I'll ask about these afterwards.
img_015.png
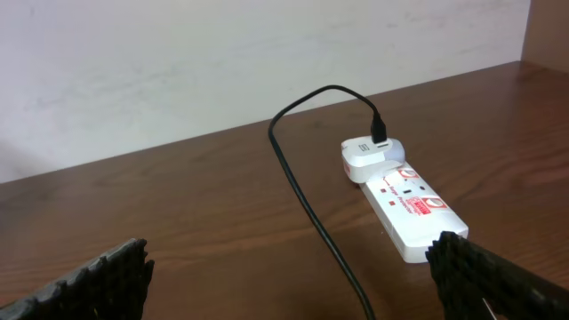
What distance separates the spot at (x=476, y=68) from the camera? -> roughly 62.0 centimeters
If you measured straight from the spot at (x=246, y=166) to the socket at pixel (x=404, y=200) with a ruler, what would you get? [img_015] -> roughly 25.5 centimeters
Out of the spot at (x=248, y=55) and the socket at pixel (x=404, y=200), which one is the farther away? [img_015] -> the spot at (x=248, y=55)
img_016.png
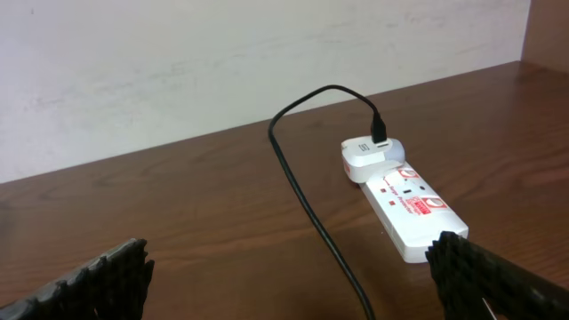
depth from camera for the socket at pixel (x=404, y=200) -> roughly 30.1 centimeters
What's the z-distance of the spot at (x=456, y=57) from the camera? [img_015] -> roughly 60.4 centimeters
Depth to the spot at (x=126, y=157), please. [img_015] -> roughly 61.5 centimeters
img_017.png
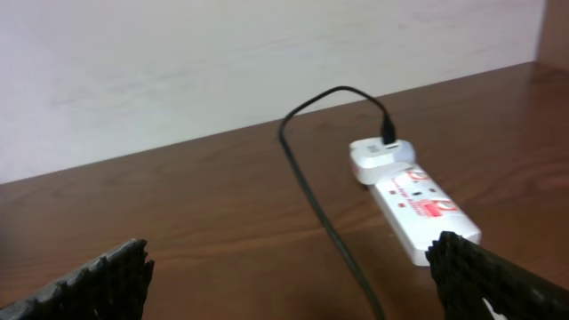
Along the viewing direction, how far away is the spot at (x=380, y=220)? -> roughly 31.8 centimeters
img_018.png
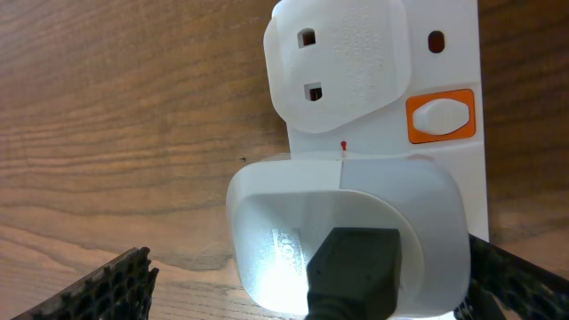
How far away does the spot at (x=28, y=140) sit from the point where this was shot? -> roughly 21.1 centimeters
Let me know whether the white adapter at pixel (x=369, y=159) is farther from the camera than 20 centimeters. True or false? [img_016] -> true
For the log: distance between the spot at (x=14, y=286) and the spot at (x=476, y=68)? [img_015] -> roughly 87.3 centimeters
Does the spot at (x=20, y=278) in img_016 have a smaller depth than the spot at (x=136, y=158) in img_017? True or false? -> true
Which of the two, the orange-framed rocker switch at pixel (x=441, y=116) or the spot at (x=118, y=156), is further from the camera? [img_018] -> the spot at (x=118, y=156)
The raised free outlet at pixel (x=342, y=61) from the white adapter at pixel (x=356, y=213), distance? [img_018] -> roughly 5.1 centimeters
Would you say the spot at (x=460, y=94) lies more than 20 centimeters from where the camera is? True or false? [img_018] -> false
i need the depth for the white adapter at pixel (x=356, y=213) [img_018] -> roughly 7.1 centimeters
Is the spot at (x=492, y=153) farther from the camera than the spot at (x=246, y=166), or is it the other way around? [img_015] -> the spot at (x=246, y=166)
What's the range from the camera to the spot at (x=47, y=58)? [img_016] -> roughly 51.5 centimeters
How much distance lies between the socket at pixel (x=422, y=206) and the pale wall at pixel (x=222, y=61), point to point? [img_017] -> roughly 43.8 centimeters
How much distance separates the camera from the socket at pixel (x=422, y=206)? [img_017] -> roughly 29.0 centimeters
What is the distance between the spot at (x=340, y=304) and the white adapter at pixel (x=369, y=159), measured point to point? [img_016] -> roughly 16.0 centimeters
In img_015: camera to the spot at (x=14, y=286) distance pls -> roughly 35.6 centimeters
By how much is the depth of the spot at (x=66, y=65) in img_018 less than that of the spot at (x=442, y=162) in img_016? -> 20.0 centimeters
